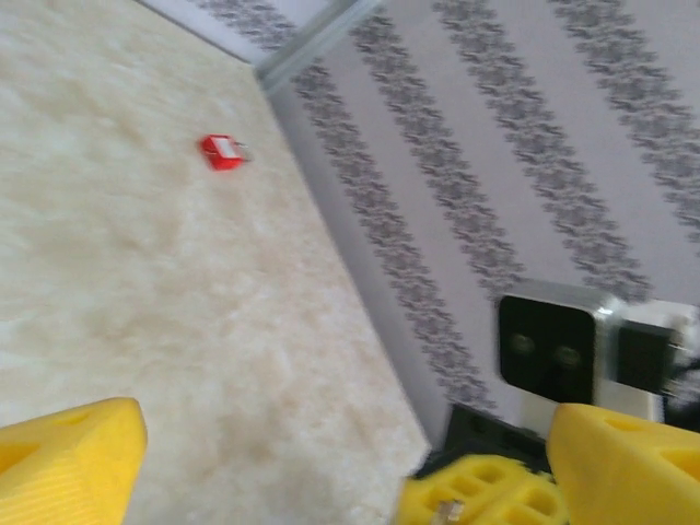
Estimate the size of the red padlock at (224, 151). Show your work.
Actual size ≈ 4.3 cm
Edge pixels: (216, 134), (233, 167)
Size in the image = √((233 − 216)² + (167 − 134)²) = 37 px
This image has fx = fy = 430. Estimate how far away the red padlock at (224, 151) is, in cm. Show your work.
Distance = focal length × actual size ÷ size in the image = 430 × 4.3 ÷ 37 = 50.0 cm
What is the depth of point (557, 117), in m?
0.613
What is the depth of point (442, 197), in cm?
68.9
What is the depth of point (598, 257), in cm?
60.3
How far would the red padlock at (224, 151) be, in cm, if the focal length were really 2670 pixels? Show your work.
Distance = focal length × actual size ÷ size in the image = 2670 × 4.3 ÷ 37 = 310.3 cm
